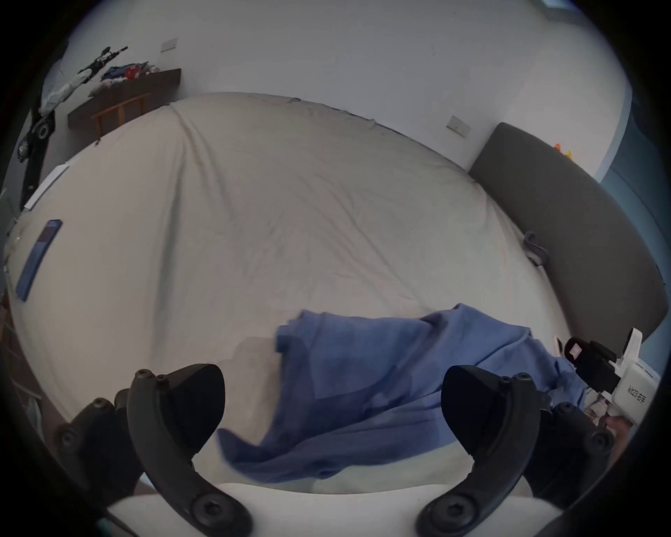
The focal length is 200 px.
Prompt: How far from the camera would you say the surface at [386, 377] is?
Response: 15.5 centimeters

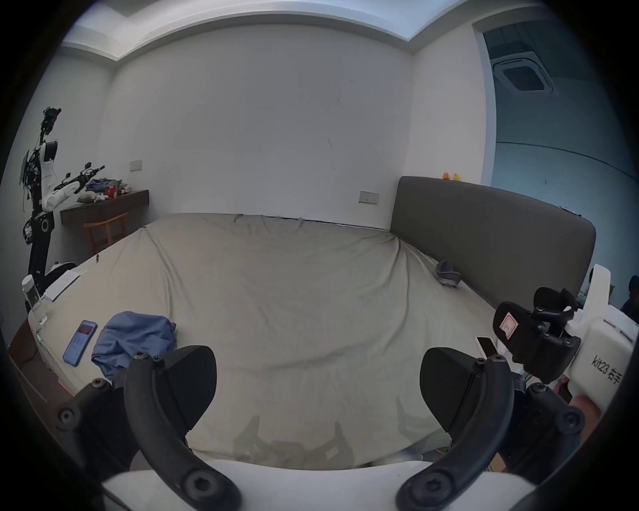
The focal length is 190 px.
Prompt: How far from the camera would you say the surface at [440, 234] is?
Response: 98.6 centimeters

